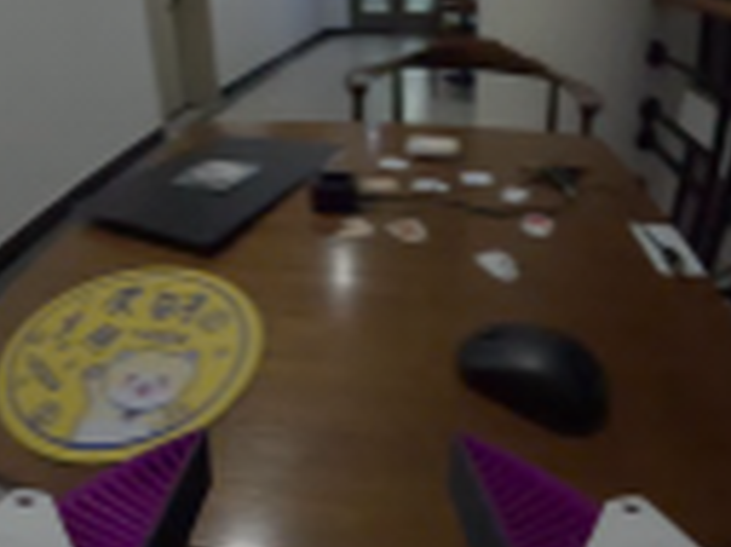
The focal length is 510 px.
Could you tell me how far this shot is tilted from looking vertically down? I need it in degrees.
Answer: 57°.
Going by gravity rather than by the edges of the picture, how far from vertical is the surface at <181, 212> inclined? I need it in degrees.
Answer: 87°.
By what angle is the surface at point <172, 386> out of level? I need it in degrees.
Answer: 0°.
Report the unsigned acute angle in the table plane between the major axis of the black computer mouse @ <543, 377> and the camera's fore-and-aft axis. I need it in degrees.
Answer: 52°.
